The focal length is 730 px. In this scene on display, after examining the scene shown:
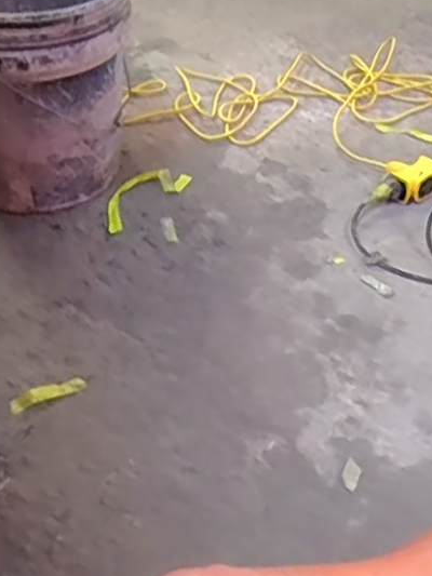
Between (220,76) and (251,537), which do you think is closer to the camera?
(251,537)

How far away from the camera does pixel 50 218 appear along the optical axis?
42.88 inches

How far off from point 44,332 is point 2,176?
0.813ft

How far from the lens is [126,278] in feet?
3.322

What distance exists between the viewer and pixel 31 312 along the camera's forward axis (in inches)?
37.64

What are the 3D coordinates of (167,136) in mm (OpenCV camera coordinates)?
(-83, -262, 1252)

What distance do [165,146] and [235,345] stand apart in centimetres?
44.8

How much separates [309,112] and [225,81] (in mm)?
174

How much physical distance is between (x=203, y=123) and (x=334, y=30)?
0.500 m

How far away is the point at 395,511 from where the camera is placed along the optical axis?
2.570ft

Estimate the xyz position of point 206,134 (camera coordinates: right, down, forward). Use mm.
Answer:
(-16, -269, 1263)

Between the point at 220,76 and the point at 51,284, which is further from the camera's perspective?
the point at 220,76

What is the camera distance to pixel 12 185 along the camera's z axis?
1.049 meters

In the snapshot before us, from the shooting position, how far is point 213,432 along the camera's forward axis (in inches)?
33.29

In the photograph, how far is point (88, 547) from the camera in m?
0.746

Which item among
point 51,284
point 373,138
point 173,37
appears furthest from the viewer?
point 173,37

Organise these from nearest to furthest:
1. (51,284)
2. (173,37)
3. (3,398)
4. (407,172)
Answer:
(3,398) → (51,284) → (407,172) → (173,37)

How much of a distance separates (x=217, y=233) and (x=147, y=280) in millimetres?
140

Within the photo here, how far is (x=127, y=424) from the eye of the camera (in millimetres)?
847

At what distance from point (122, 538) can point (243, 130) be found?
759 millimetres

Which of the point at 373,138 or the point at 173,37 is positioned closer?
the point at 373,138

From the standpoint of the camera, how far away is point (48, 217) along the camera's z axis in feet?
3.580

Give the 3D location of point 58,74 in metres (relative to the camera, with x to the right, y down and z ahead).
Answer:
(-0.199, -0.271, 0.914)
